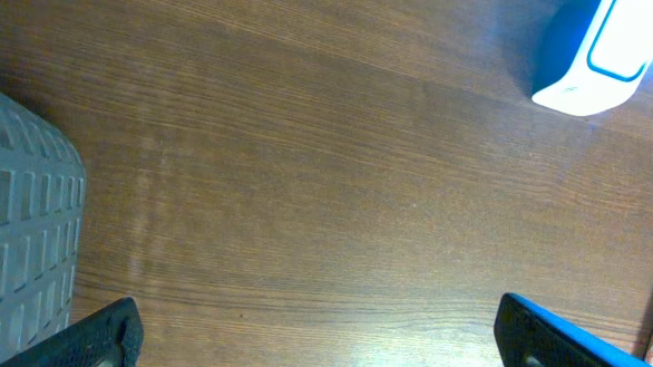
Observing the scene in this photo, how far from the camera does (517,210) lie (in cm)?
43.4

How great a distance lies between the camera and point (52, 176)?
22.9 cm

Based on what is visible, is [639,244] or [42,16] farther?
[639,244]

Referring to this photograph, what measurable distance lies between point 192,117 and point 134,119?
5.1 centimetres

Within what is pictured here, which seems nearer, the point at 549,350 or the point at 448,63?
the point at 549,350

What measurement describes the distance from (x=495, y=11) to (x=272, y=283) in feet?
1.31

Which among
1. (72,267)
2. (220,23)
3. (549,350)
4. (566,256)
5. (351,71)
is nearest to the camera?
(549,350)

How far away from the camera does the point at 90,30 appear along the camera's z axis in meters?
0.32

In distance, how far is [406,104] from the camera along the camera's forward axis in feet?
1.31

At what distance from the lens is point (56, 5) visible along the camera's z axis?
0.32 metres

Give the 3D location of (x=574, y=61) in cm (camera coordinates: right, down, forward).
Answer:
(25.7, -12.6, 37.7)

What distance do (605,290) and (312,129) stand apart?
43.4cm

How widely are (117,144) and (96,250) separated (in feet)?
0.32

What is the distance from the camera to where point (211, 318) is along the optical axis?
13.65 inches

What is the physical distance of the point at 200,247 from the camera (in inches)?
13.56

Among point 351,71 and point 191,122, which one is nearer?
point 191,122

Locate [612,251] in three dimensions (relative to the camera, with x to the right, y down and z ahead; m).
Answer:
(0.372, 0.089, 0.470)

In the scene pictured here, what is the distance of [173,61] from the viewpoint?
340mm

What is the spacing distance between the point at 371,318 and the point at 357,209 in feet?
0.39

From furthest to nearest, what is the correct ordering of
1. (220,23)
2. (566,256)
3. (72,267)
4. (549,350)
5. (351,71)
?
(566,256), (351,71), (220,23), (72,267), (549,350)

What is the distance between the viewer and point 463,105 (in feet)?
1.36

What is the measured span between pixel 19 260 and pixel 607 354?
9.87 inches

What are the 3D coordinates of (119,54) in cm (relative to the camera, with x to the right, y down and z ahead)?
(-19.0, -11.9, 32.8)
